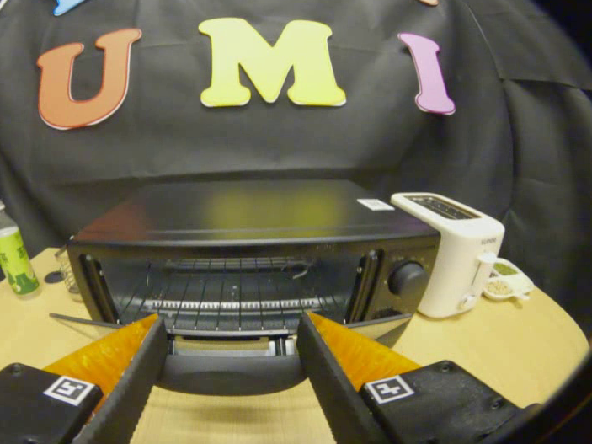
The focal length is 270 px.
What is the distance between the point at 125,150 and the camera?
0.491 m

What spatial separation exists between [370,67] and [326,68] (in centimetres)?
13.1

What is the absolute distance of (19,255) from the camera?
261 millimetres

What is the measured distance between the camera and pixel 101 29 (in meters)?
0.374

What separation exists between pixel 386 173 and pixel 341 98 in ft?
0.799

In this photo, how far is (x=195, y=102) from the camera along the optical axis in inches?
20.17

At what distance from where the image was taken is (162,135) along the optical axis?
509 mm

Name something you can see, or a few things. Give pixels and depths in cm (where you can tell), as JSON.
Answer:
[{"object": "wooden table", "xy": [8, 329]}, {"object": "white pop-up toaster", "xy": [458, 254], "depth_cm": 30.6}, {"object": "wire rack", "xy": [235, 296]}, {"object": "green-labelled bottle", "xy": [12, 249], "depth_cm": 24.5}, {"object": "small white dish", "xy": [508, 280]}, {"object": "black toaster oven", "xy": [243, 245], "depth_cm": 18.5}]

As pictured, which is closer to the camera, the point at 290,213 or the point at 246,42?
the point at 290,213

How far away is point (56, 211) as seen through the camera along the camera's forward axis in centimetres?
47.3

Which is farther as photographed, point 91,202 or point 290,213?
point 91,202

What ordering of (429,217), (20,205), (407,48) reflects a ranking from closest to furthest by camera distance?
(429,217) → (20,205) → (407,48)

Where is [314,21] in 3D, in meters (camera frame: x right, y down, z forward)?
(0.096, -0.607, 0.527)

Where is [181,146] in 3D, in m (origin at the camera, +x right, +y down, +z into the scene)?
(-0.242, -0.191, 0.528)

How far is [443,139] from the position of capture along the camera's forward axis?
26.91 inches

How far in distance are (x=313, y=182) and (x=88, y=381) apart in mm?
386

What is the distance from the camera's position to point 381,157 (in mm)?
646

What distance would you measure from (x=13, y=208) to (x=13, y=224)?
1.184 feet
